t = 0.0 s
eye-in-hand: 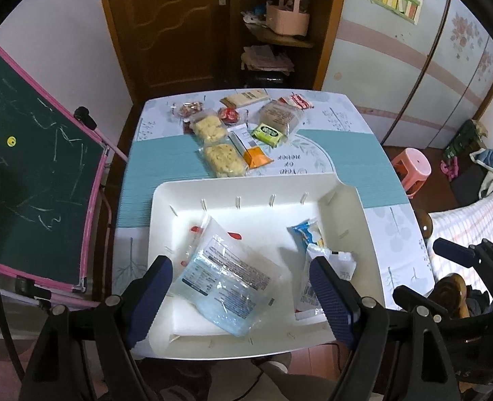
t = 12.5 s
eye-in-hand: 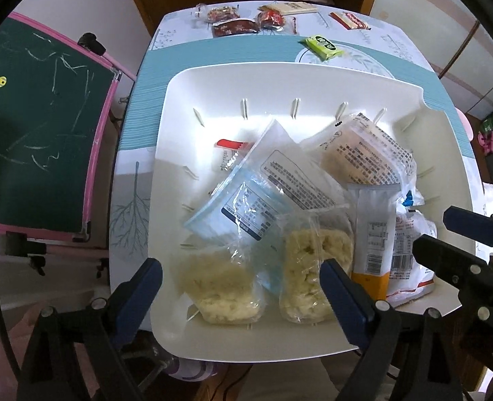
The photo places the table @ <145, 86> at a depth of 10.7 inches.
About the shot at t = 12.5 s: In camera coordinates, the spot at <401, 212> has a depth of 7.3 inches.
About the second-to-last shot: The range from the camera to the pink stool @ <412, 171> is 38.1 inches.
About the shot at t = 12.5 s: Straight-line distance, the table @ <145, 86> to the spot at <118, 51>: 40.3 inches.
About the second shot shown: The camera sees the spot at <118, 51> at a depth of 31.3 inches.
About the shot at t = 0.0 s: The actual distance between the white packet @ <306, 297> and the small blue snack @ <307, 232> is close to 4.1 inches.
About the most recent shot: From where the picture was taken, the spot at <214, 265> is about 6.4 inches away.
